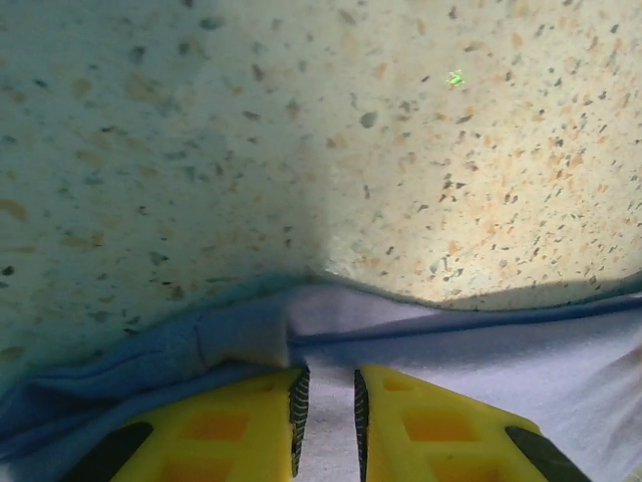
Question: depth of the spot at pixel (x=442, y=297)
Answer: about 4.3 in

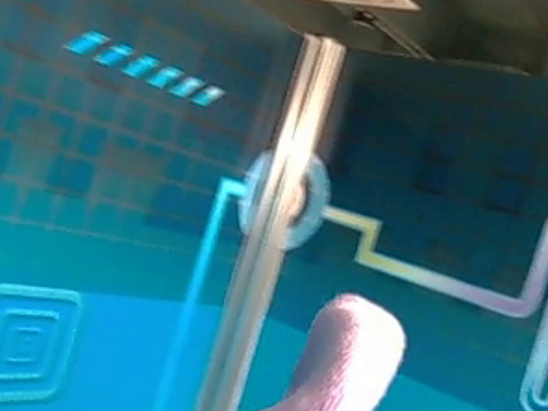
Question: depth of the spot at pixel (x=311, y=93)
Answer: about 33.5 in

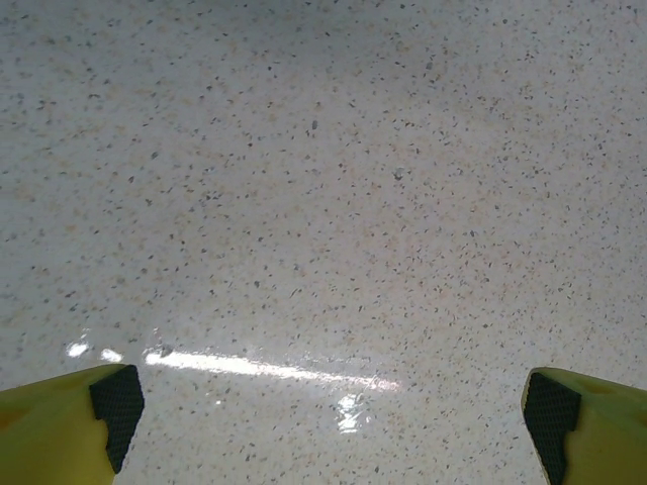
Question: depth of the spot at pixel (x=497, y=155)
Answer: about 10.8 in

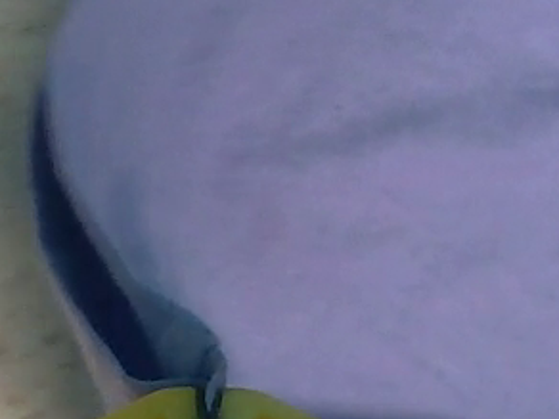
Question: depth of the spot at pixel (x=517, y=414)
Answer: about 10.9 in

